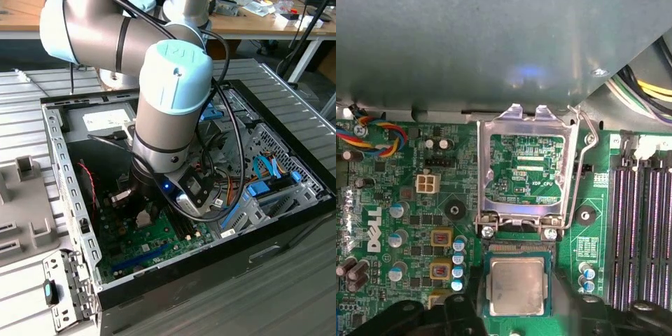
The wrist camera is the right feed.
Prompt: How far is the point at (585, 64) from the raised metal load plate located at (521, 168)?
Response: 0.083 m.

Prompt: I want to know how far the raised metal load plate located at (521, 168) is from the camera.
Response: 0.159 m.

Prompt: Let me know the depth of the cpu located at (517, 286).
Response: 0.153 m.

Prompt: Which one is farther, camera-wise: the point at (445, 208) or the point at (668, 320)?
Response: The point at (445, 208).

Prompt: I want to know how far the point at (433, 197) is from the camera.
Response: 0.159 m.

Prompt: Now determine: the point at (456, 313) or the point at (380, 190), which is farther from the camera?
Response: The point at (380, 190).

Prompt: Check whether the distance from the camera to the point at (585, 64) exceeds 0.1 m. True or false?
Response: False.

